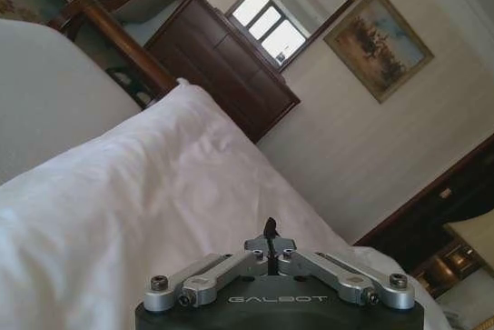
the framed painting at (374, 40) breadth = 0.80 meters
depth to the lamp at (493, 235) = 2.15 meters
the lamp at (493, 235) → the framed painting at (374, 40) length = 1.85 meters
